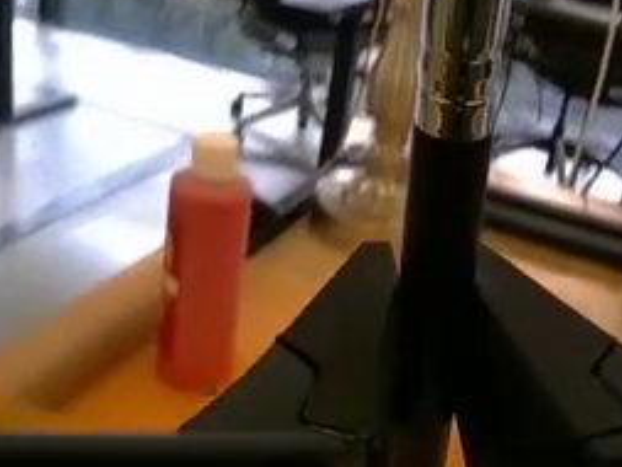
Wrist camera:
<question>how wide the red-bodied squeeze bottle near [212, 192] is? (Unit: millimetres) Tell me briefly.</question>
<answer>roughly 45 millimetres</answer>
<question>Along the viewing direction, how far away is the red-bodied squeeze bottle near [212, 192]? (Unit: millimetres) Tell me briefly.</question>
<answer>455 millimetres, roughly.</answer>
